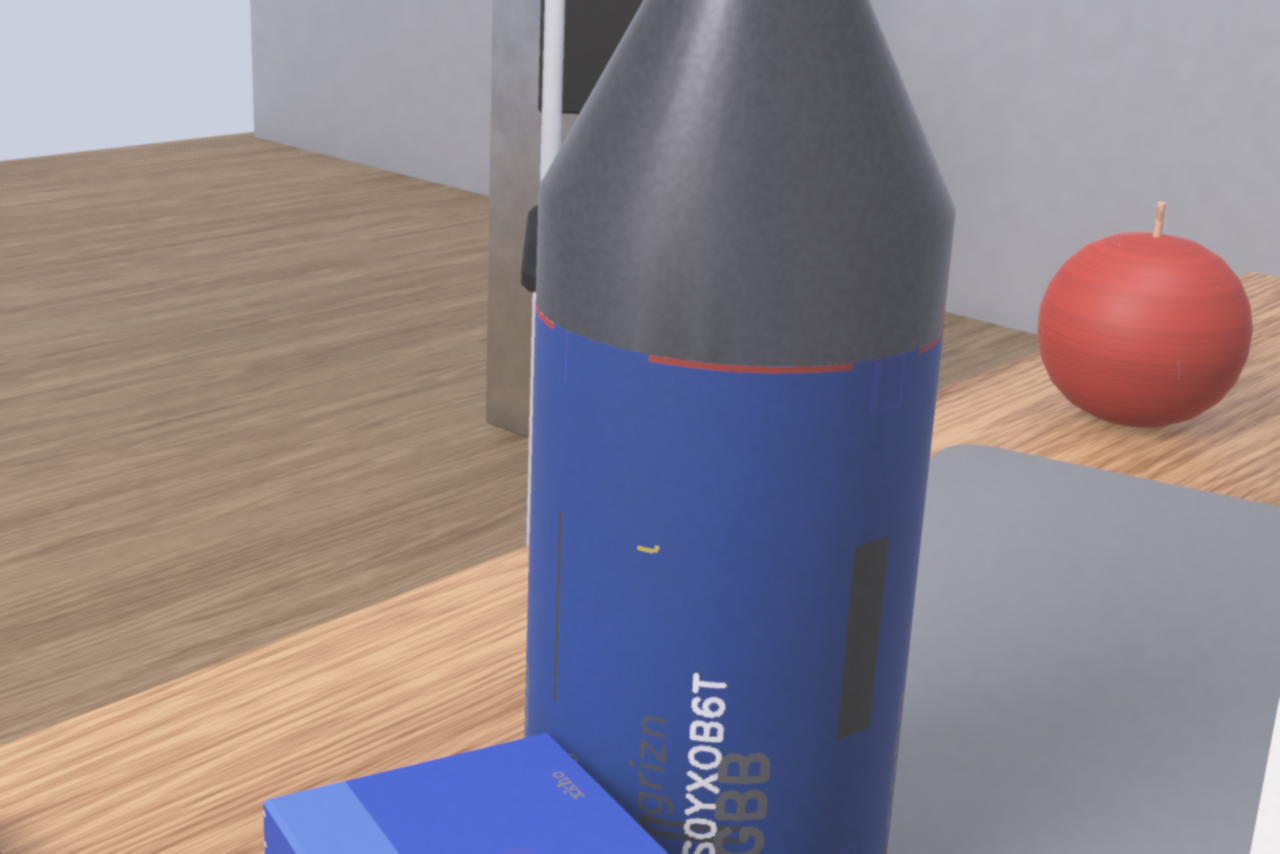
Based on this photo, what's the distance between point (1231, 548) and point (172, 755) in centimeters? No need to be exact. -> 27
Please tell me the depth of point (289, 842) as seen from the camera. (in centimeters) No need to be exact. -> 23
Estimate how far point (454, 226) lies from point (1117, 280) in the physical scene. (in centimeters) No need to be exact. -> 396
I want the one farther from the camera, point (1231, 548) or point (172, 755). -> point (1231, 548)
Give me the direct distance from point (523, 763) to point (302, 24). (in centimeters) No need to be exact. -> 517
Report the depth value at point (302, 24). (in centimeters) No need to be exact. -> 517
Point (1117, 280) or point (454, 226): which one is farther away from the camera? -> point (454, 226)
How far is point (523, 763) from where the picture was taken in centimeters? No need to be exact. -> 25
